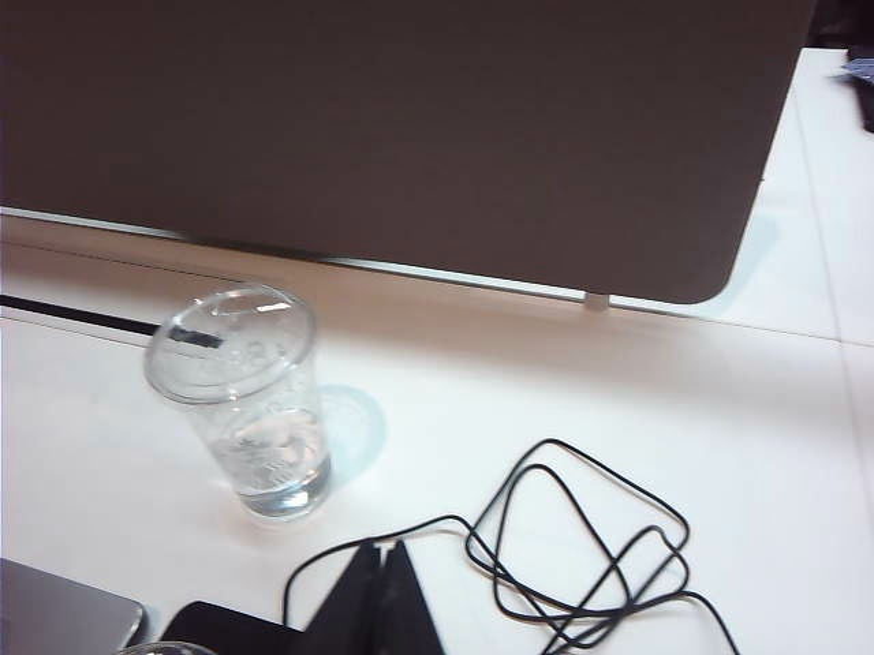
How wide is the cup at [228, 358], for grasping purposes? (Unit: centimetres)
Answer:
About 7.9 cm.
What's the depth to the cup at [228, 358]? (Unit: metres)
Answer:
About 0.343 m.
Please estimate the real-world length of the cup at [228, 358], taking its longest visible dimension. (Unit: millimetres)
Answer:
About 148 mm.
